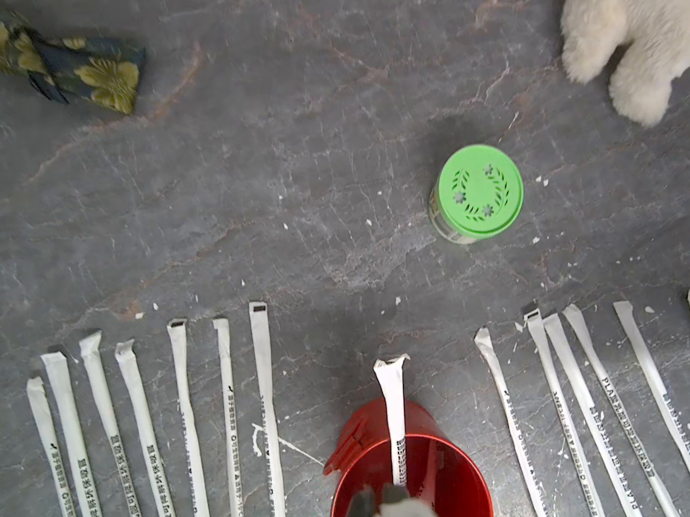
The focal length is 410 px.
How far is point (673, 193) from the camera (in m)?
0.385
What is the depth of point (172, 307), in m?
0.338
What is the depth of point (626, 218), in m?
0.379
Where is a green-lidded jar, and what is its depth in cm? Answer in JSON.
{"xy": [475, 198], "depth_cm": 31.6}
